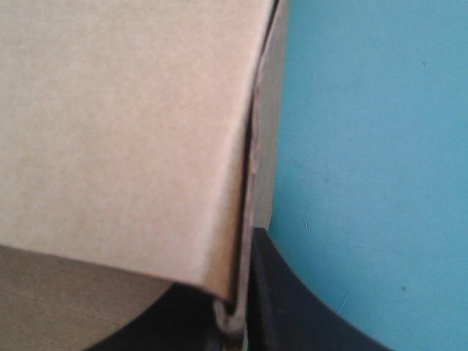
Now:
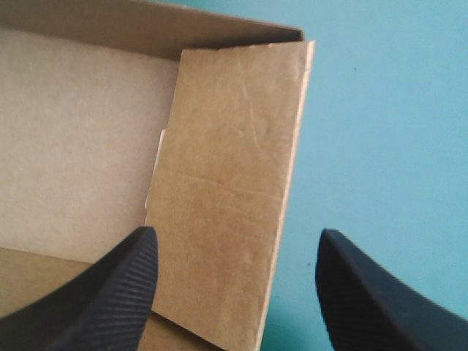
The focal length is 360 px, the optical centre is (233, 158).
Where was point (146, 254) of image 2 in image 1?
on the gripper
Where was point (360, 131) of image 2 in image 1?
[442, 125]
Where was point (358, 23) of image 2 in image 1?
[421, 18]
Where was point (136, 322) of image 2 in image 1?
on the gripper
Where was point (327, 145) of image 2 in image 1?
[404, 143]
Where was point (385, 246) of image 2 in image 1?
out of view
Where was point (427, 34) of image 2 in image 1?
out of view
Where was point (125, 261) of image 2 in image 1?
on the gripper
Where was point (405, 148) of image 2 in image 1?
out of view
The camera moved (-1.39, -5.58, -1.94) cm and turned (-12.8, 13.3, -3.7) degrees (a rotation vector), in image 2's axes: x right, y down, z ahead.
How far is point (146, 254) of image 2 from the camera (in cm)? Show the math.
In image 1: it moves with the camera, so can't triangulate
Depth by eye ≈ 10.8 cm
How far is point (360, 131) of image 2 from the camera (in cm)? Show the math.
In image 1: (442, 125)
Lens distortion: small
With the camera's turn undone = (442, 125) rotated by (12.8, -13.3, 3.7) degrees = (352, 59)
Shift in y = 59 − 131 = -72 px
Pixels from centre = 59 − 158 = -99 px
Depth = (focal length × move down − pixels from centre × move ahead) ÷ shift = (360 × (-5.58) − (-99) × (-1.94)) ÷ (-72) = (-2008.8 − 192.06) ÷ (-72) = -2200.86 ÷ (-72) = 30.6 cm
